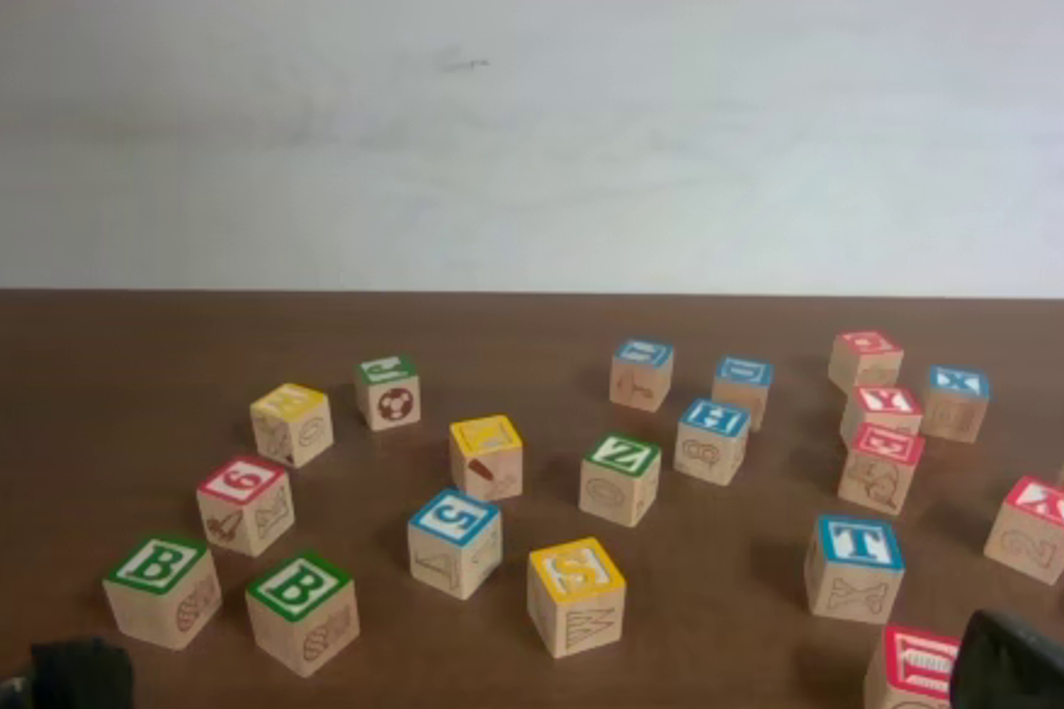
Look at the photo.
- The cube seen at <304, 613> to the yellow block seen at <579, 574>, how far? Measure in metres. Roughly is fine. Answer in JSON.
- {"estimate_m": 0.10}
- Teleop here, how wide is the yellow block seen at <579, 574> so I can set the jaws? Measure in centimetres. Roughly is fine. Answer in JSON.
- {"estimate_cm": 3}
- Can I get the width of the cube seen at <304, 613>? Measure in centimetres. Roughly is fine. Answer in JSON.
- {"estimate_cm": 4}
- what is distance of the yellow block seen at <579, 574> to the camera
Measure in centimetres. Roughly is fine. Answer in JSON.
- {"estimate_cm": 31}
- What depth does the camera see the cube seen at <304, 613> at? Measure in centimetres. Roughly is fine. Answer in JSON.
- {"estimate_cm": 29}
